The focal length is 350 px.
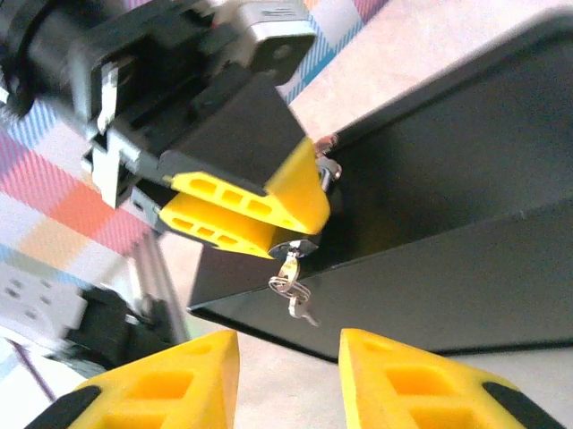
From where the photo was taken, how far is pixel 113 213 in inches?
26.77

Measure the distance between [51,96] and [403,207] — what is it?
5.82 inches

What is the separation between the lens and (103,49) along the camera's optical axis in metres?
0.101

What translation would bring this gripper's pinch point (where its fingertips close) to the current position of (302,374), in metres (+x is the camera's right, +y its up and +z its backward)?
(0.018, -0.123, -0.254)

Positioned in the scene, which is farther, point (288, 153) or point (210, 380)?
point (288, 153)

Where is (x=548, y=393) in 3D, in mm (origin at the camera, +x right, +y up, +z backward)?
(178, -120, -234)

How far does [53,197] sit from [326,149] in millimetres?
604

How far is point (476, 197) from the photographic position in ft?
0.407

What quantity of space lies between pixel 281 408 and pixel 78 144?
53.3 centimetres

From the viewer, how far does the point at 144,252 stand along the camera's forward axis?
2.234ft

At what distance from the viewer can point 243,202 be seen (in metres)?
0.136

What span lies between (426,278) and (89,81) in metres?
0.154

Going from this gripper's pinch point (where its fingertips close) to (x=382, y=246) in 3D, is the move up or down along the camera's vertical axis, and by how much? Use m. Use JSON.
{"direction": "up", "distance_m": 0.022}

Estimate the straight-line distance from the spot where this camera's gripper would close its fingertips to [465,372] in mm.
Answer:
43

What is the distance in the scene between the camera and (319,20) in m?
0.680

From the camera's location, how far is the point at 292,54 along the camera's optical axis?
195 mm

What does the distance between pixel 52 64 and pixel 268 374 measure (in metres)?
0.337

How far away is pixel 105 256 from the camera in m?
0.712

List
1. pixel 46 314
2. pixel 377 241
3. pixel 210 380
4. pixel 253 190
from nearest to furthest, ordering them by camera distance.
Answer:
pixel 210 380
pixel 253 190
pixel 377 241
pixel 46 314

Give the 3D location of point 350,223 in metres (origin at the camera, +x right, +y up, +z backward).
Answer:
(0.031, -0.004, -0.162)

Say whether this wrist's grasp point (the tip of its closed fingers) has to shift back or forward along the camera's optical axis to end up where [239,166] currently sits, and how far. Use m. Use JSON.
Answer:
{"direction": "forward", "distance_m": 0.029}

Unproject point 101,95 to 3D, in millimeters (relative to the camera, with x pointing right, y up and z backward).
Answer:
(-59, 40, -114)

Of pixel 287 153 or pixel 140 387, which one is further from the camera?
pixel 287 153

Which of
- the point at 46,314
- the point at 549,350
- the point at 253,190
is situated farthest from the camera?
the point at 46,314

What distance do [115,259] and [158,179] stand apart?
67.5 centimetres

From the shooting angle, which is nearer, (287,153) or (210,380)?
(210,380)

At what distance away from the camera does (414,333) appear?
0.785 feet
